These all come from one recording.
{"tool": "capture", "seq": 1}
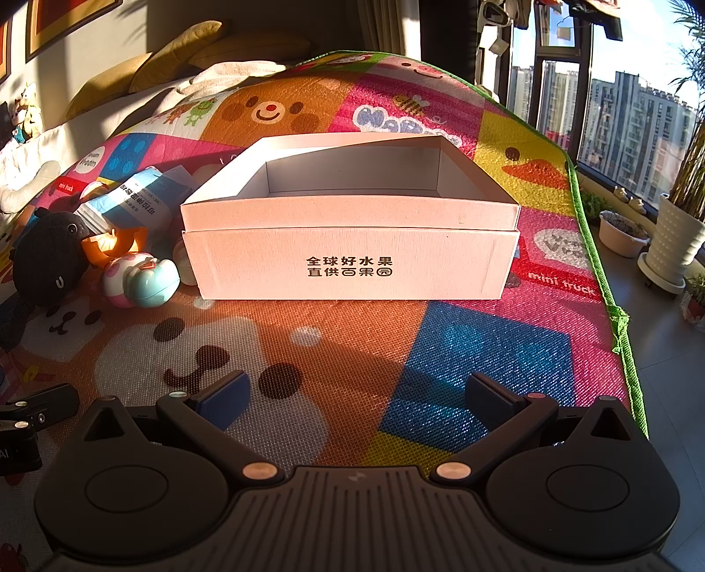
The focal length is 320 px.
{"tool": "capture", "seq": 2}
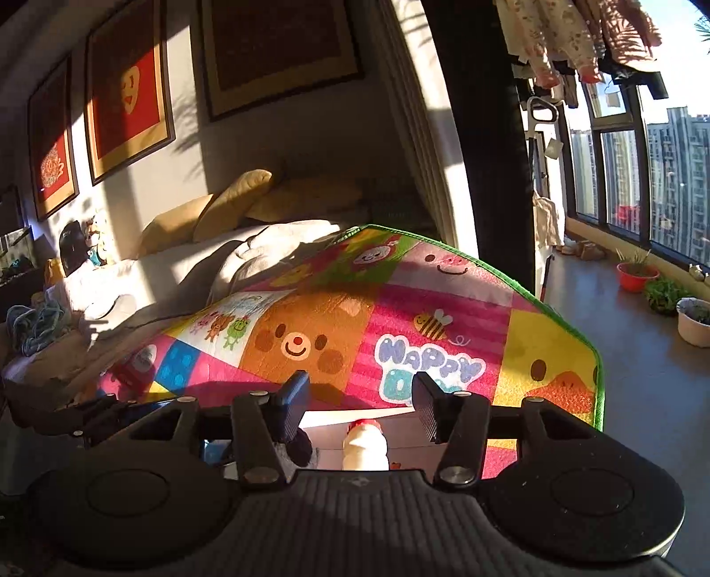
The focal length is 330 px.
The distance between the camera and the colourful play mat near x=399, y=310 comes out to 47 cm.
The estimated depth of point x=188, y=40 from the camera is 105 cm.
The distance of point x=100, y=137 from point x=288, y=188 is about 131 cm.
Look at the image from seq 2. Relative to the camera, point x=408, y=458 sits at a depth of 34 cm.
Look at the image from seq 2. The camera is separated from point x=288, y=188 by 109 cm.
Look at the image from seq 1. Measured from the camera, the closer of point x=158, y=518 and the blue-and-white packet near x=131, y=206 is point x=158, y=518.
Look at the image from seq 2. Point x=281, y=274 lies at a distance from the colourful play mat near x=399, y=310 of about 42 cm.
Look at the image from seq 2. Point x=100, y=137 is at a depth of 124 cm.
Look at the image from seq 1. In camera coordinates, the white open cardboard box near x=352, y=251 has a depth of 18 cm.
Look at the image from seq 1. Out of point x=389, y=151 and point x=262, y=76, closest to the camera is point x=389, y=151.
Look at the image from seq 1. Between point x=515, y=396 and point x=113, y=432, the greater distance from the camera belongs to point x=515, y=396.
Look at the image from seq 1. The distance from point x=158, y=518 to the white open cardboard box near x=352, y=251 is 16 cm.
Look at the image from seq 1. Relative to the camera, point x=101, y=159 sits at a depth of 41 cm.
